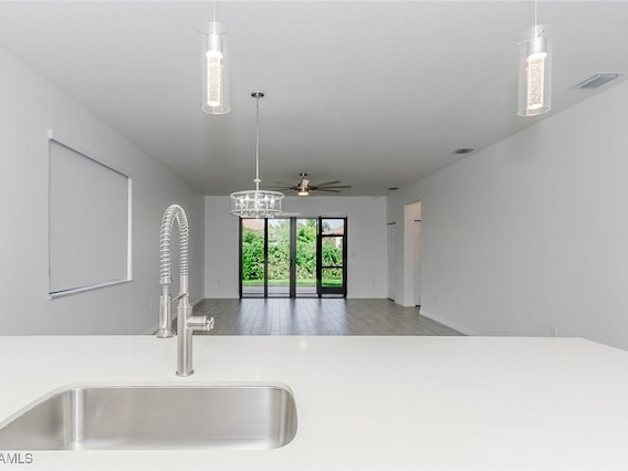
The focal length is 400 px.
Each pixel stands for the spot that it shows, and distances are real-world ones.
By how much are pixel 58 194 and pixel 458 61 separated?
3.42 meters

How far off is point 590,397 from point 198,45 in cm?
273

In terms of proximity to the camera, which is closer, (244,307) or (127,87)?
(127,87)

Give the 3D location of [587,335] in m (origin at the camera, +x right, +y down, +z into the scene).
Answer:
(2.50, 0.92, 3.69)

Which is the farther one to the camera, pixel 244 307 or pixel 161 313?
pixel 244 307

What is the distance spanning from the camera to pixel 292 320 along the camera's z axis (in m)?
7.21

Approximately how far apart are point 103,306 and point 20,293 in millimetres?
1466

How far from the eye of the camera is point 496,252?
5278 mm

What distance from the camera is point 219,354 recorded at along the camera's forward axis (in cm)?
145

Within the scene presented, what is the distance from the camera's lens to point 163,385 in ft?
3.81

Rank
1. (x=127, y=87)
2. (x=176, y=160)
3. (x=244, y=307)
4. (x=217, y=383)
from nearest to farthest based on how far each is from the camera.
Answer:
(x=217, y=383) < (x=127, y=87) < (x=176, y=160) < (x=244, y=307)

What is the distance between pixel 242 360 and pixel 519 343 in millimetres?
1123

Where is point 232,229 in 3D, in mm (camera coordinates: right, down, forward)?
(-2103, -157, 10320)

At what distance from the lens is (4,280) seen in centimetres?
267

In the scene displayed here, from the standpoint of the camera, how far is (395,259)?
988 centimetres

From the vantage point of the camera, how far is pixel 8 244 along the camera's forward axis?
2707 millimetres

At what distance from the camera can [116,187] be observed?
4.64 metres

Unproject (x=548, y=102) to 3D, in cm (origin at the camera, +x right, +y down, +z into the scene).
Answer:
(82, -46, 141)

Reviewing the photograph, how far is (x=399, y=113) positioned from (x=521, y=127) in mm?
1567

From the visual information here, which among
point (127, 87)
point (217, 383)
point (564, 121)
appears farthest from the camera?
point (564, 121)

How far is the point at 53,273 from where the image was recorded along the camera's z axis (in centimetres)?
336

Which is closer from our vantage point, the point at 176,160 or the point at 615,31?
the point at 615,31

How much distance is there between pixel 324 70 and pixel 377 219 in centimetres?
769
